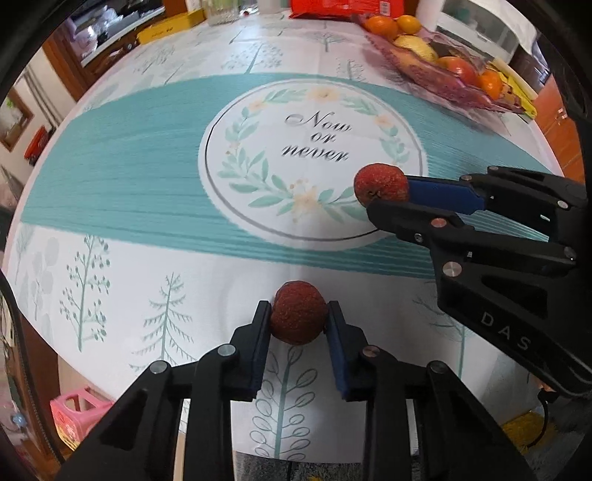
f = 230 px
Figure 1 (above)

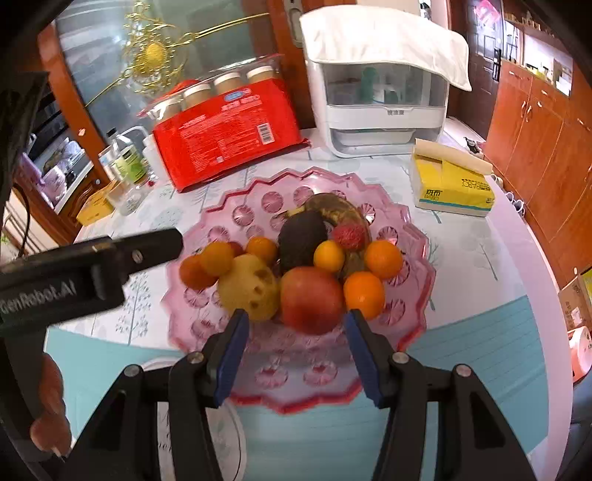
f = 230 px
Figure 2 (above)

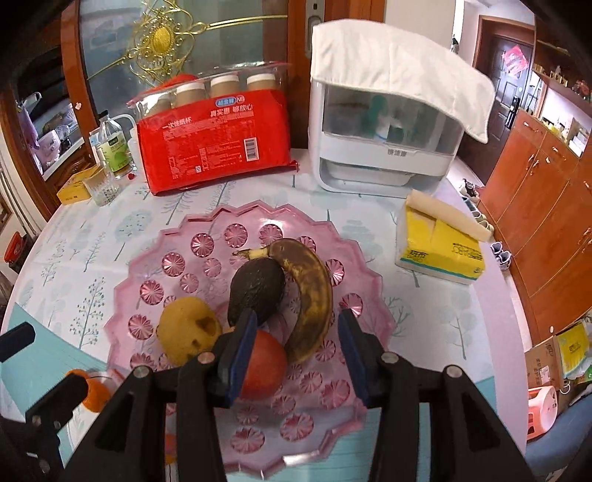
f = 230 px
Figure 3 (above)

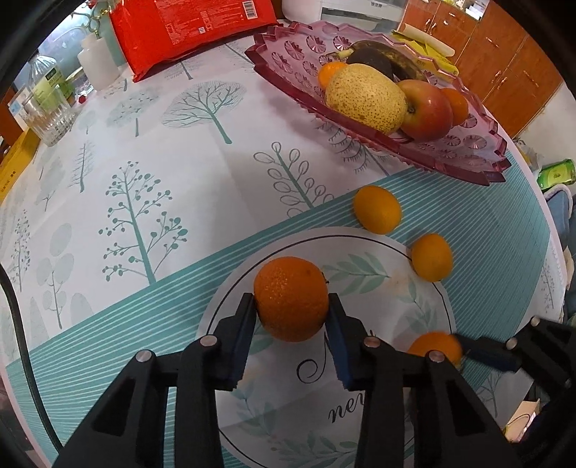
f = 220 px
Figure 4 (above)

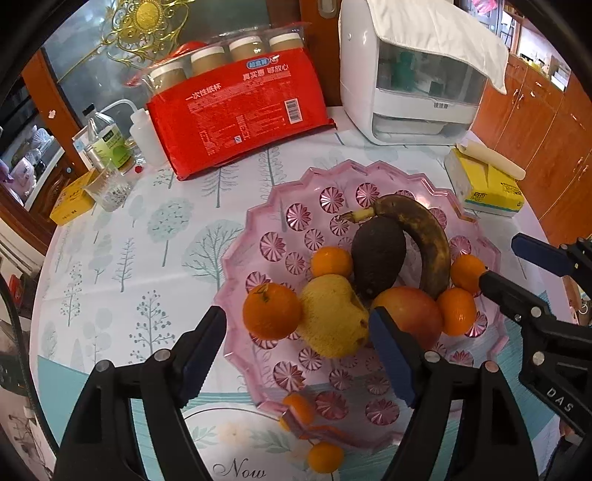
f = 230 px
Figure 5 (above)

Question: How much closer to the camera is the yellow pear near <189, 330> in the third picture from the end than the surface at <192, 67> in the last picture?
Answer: 2.4 in

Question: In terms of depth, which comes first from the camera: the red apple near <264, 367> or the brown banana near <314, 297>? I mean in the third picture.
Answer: the red apple

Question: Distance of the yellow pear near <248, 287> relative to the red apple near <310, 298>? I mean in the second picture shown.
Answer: ~2.3 in

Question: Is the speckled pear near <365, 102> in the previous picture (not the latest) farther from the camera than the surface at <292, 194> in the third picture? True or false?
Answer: false

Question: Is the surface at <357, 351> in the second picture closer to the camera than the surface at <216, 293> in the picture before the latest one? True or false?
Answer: true

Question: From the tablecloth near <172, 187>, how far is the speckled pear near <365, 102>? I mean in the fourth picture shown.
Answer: ~6.5 in

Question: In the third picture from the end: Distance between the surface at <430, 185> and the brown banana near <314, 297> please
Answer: ~12.7 in

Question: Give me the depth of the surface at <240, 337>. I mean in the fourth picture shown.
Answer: ~3.3 in

